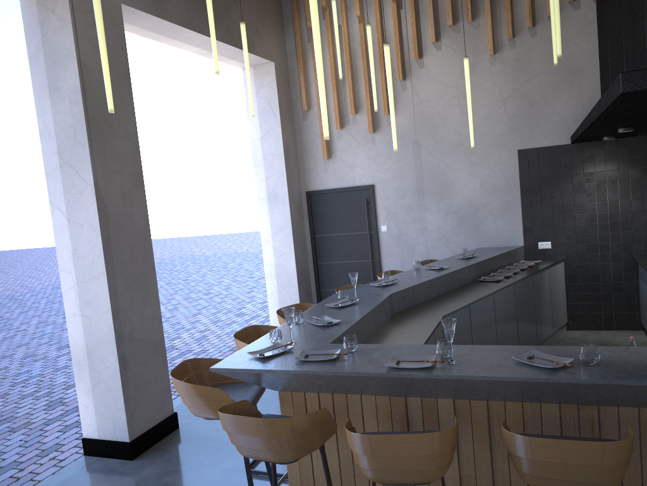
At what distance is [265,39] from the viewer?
7358mm

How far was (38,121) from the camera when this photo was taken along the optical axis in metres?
4.55

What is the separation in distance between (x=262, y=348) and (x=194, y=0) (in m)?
4.10

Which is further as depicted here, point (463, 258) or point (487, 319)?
point (463, 258)

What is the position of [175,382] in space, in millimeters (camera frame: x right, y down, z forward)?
(-877, 825, 3317)

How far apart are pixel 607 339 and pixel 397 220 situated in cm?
293

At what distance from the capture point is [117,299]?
4587 mm

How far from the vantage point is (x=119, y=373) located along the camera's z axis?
4570mm

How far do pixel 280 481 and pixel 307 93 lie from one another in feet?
18.5

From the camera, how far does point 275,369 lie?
3.06 meters

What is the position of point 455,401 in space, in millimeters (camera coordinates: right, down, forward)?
(691, 826, 2925)

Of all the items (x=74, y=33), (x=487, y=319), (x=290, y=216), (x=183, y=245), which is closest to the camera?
(x=74, y=33)

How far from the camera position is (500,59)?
6929mm

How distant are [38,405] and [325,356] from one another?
4.71 metres

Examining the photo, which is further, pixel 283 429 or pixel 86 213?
pixel 86 213

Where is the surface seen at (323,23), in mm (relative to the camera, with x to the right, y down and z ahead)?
(-4, -3011, 7706)

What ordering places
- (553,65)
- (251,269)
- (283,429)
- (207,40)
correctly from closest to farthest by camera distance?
(283,429)
(207,40)
(553,65)
(251,269)

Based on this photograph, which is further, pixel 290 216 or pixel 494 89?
pixel 290 216

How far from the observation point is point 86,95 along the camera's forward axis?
14.5ft

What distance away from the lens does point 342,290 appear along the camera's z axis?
4.75 meters

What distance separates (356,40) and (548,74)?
2.52 metres

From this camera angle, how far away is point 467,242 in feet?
24.1

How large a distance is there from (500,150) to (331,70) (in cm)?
249
